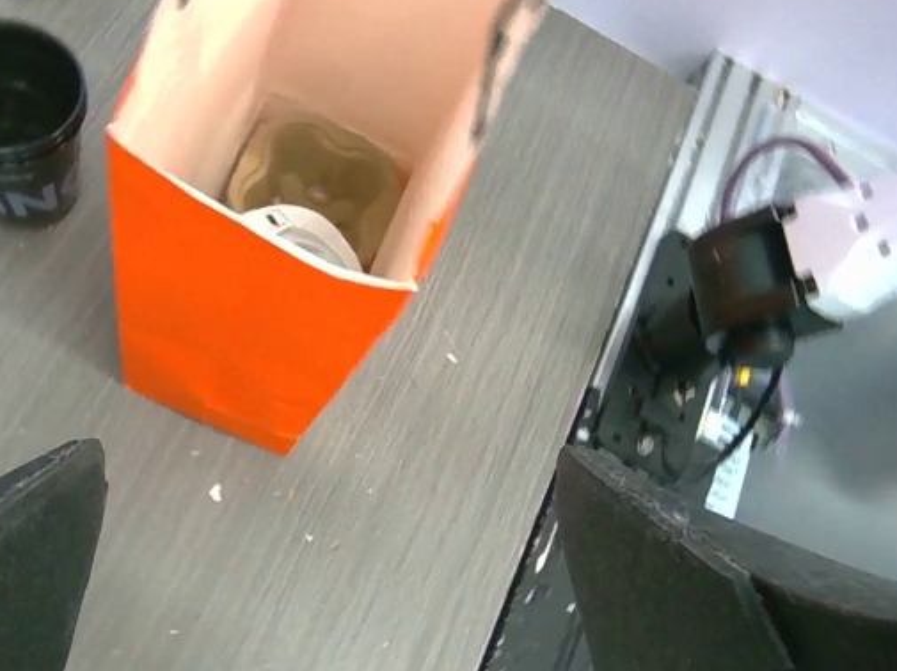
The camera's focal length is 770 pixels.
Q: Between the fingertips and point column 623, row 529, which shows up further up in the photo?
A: the fingertips
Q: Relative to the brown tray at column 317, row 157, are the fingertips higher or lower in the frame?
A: lower
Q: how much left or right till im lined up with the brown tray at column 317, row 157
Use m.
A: left: 0.014
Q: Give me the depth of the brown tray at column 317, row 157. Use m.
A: 0.523
